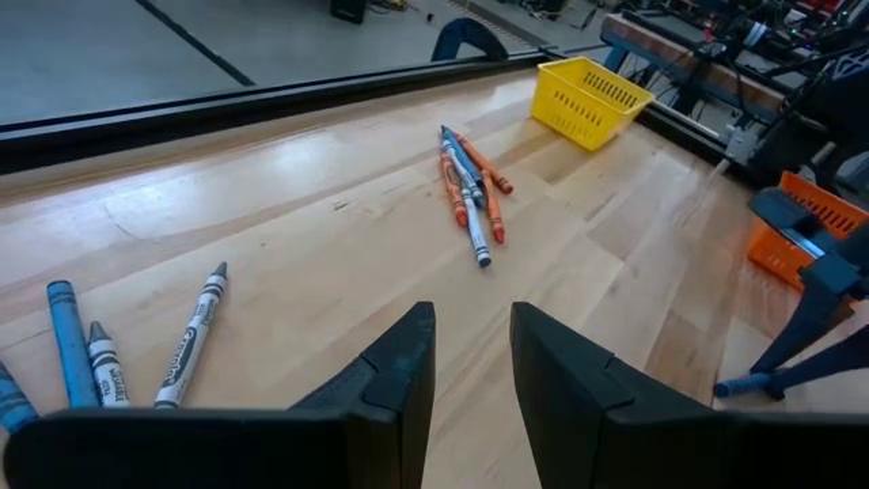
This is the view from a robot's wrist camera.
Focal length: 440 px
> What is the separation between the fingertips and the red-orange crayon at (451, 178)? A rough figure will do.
26 cm
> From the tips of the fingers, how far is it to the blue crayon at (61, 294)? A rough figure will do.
18 cm
